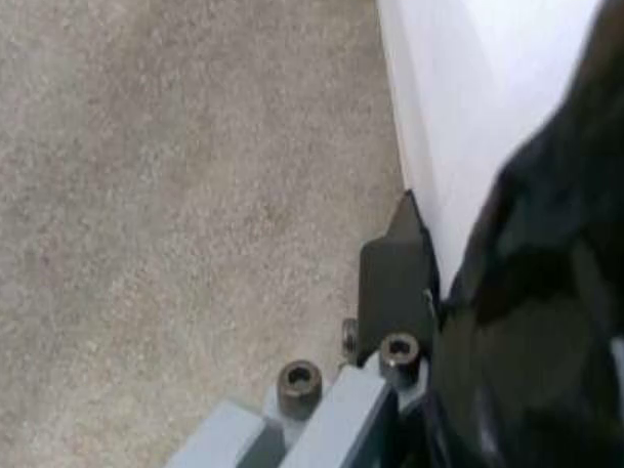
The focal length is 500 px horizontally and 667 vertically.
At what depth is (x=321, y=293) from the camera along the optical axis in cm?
33.9

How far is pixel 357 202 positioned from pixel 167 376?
14.6 cm

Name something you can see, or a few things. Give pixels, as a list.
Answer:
- white wall [495, 14]

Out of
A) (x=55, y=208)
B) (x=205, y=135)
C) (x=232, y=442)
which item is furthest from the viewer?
(x=205, y=135)

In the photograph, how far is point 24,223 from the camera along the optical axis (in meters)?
0.28

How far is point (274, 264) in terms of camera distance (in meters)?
0.33

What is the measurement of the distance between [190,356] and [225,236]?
58 mm

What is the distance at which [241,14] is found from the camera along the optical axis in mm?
327

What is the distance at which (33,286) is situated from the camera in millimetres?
285

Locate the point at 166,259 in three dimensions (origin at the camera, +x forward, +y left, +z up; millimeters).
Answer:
(307, 83, -11)

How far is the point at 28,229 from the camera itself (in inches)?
11.23

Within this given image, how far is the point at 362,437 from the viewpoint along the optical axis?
0.257ft

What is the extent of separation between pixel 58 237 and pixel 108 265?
0.03 m

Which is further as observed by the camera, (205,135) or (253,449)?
(205,135)

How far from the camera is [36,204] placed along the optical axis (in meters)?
0.29

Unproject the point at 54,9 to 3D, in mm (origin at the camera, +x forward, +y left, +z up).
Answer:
(293, 139, 92)

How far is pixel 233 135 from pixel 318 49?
75 mm

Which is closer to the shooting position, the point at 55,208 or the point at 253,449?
the point at 253,449
